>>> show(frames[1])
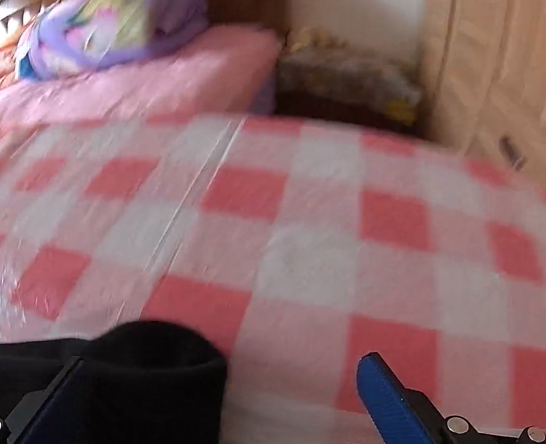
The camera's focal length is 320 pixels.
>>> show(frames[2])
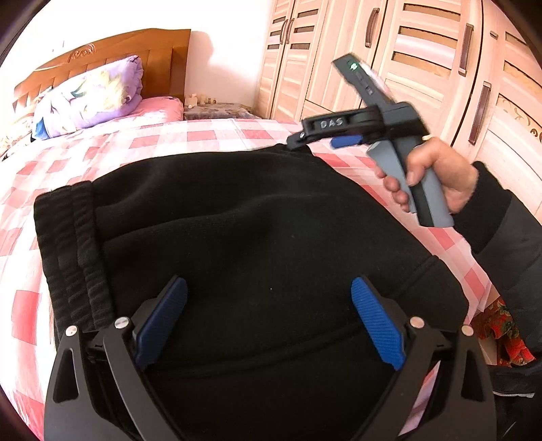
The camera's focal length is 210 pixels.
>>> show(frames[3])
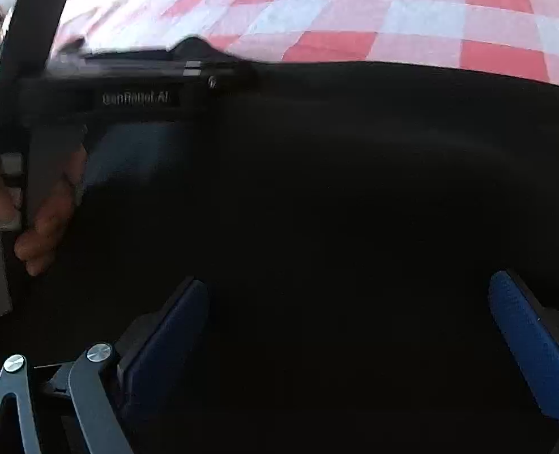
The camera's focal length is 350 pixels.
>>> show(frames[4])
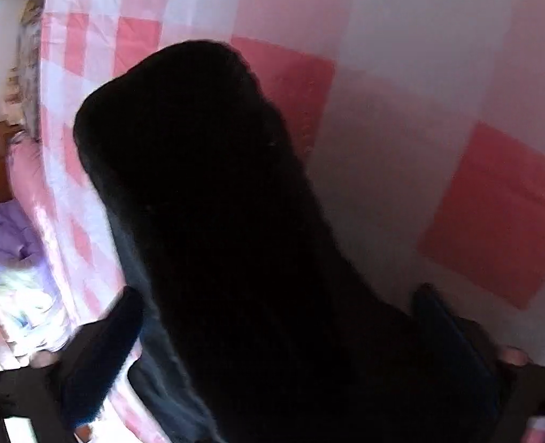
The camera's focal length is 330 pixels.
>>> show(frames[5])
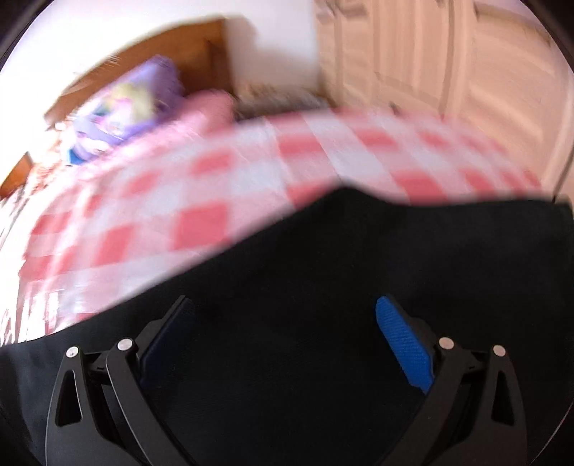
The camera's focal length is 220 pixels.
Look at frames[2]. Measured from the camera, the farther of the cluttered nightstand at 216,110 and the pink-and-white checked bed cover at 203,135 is the cluttered nightstand.
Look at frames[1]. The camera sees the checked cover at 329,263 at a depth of 0.200 m.
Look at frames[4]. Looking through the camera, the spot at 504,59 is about 0.066 m away.
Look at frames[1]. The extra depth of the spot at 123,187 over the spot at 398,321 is 0.080 m.
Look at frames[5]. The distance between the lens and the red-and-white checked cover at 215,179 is 0.235 m.
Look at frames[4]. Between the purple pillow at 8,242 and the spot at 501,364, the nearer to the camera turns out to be the spot at 501,364.
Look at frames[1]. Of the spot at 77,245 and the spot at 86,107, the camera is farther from the spot at 86,107.
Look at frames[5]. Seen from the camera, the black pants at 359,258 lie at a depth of 0.129 m.
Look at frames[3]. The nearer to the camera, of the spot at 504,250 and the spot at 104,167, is the spot at 504,250.
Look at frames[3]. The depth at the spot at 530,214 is 0.104 m.
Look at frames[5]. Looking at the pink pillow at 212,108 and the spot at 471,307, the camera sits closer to the spot at 471,307.
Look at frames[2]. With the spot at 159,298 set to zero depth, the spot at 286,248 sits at 0.056 m.
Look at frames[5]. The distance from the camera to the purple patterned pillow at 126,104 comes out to 0.658 m.
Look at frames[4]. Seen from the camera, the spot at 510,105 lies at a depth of 0.070 m.
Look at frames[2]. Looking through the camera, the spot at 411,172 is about 0.172 m away.
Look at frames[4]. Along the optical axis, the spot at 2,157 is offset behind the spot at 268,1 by 1.032 m.
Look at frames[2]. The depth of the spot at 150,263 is 0.110 m.
